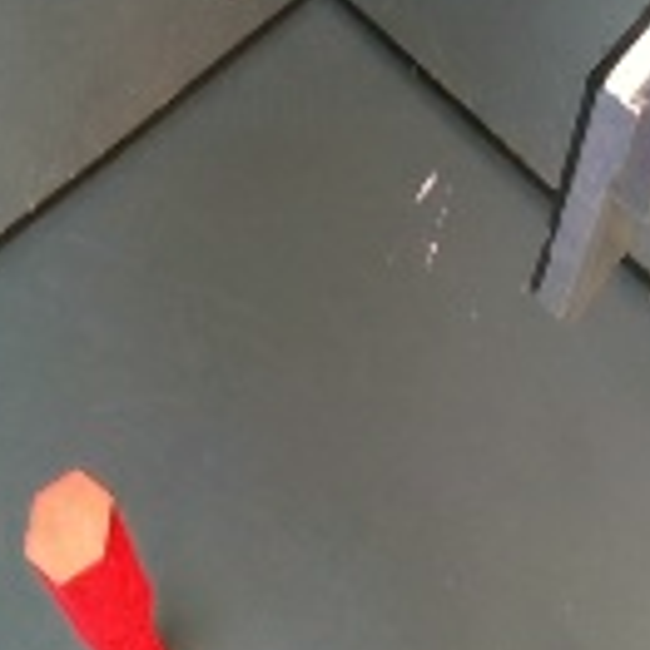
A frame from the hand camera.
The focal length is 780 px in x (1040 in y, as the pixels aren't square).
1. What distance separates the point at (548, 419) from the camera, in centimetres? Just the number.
32
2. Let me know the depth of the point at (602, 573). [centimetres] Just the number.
30
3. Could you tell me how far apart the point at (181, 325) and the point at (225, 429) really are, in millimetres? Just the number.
44
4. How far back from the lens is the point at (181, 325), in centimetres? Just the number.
34
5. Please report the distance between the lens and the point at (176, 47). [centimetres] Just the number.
39
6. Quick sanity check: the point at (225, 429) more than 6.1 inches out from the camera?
yes
